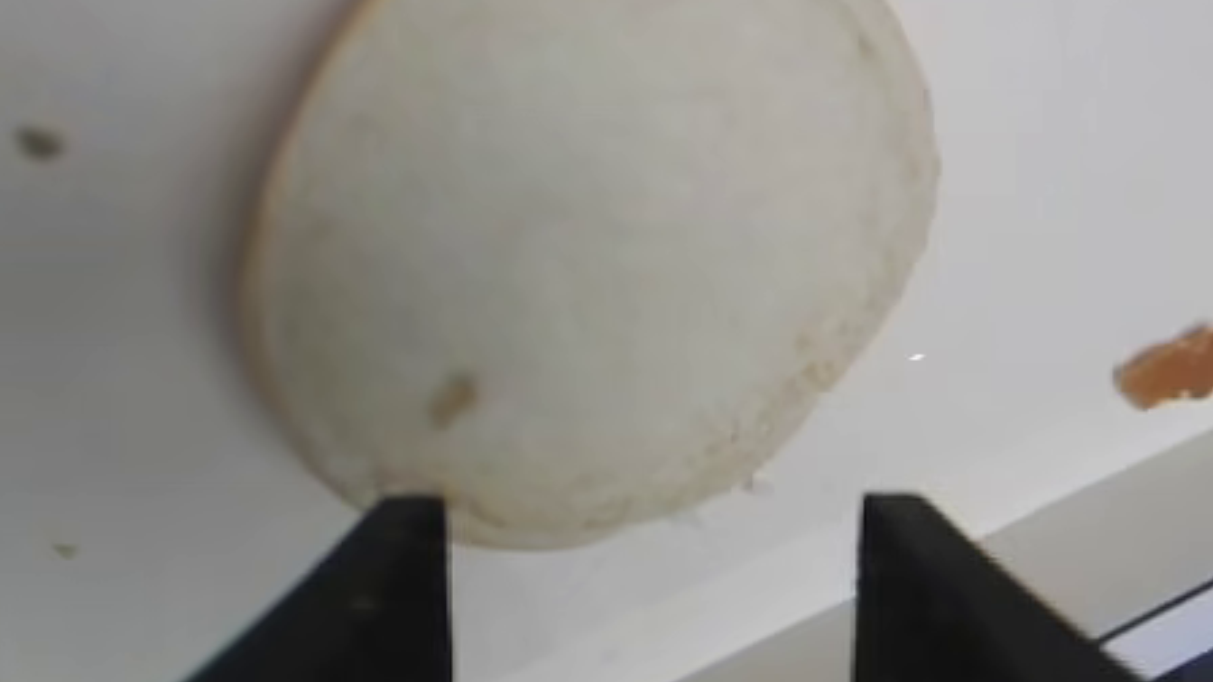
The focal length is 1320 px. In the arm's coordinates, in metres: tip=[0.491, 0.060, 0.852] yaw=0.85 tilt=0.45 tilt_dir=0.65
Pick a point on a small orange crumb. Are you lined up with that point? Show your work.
Small orange crumb: pixel (1179, 369)
Spot straight below the gripper: (467, 338)
Error right in the image ≈ 0.137 m
Error up in the image ≈ -0.044 m
Image right, in the arm's axes = (cos(yaw), sin(yaw)) = (cos(0.85), sin(0.85)) = (0.660, 0.751)
Image up, in the arm's axes = (-sin(yaw), cos(yaw)) = (-0.751, 0.660)
Move = error right * image right + error up * image up = 0.137 * (0.660, 0.751) + (-0.044) * (-0.751, 0.660) = (0.123, 0.074) m
Goal = tip + move = (0.491, 0.060) + (0.123, 0.074) = (0.614, 0.134) m
Distance to move = sqrt(0.123^2 + 0.074^2) = 0.144 m
Lined up (within 0.02 m)? 0.144 >= 0.02, so no
